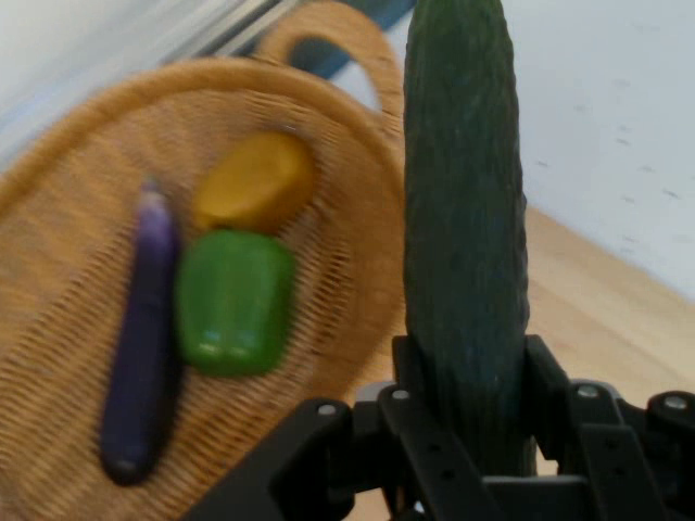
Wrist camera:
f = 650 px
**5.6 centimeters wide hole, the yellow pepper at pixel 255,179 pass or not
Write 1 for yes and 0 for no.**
0

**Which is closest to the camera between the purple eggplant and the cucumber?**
The cucumber.

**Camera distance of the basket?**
Roughly 41.2 centimeters.

